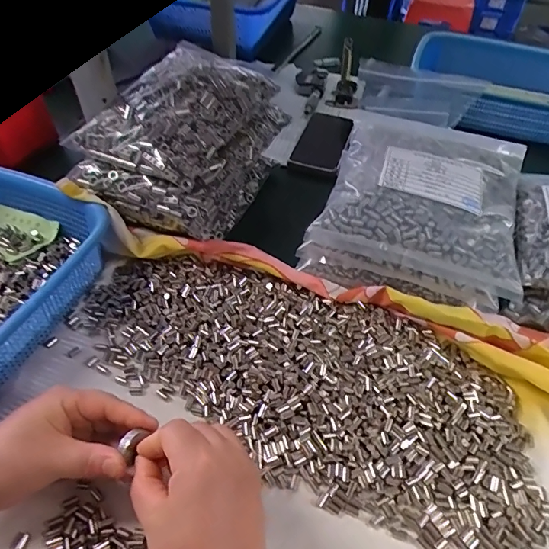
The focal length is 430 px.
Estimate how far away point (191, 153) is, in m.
0.43
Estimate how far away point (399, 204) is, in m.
0.43
